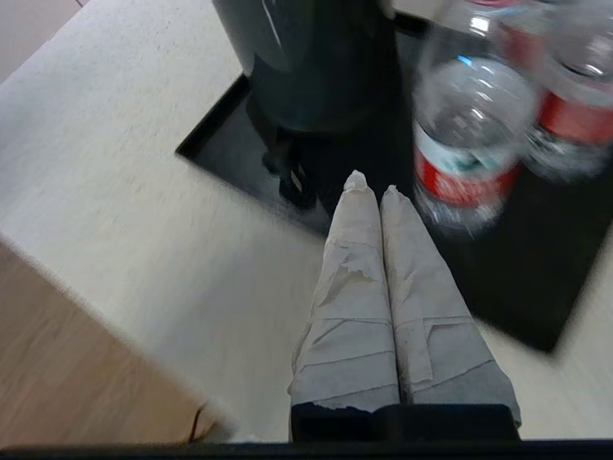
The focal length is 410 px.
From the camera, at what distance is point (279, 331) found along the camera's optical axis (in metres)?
0.292

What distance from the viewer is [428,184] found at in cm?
25.5

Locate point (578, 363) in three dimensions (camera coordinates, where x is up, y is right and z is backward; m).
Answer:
(-0.084, 0.172, -0.242)

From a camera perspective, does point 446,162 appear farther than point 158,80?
No

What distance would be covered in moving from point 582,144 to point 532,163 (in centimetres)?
4.3

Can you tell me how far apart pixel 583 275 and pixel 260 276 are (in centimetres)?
22.7

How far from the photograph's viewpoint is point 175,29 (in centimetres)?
44.6

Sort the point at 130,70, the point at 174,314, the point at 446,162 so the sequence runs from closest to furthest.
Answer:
1. the point at 446,162
2. the point at 174,314
3. the point at 130,70

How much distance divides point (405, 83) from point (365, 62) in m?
0.072

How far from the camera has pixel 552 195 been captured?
0.939 ft

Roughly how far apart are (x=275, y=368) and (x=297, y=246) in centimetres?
8.9

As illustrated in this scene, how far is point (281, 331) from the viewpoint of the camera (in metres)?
0.291

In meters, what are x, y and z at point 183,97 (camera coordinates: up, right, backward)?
(0.126, -0.116, -0.402)

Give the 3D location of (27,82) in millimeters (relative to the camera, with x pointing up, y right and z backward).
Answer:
(157, -296, -464)

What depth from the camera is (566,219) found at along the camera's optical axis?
0.278m

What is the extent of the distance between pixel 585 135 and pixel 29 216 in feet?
1.467

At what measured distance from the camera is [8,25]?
50.5 cm

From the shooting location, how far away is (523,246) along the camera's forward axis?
280 mm

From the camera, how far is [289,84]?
31.3 cm

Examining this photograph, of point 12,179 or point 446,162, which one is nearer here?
point 446,162

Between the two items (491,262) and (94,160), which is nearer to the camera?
(491,262)

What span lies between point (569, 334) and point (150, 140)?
1.227 ft

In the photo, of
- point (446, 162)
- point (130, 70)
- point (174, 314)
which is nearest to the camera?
point (446, 162)
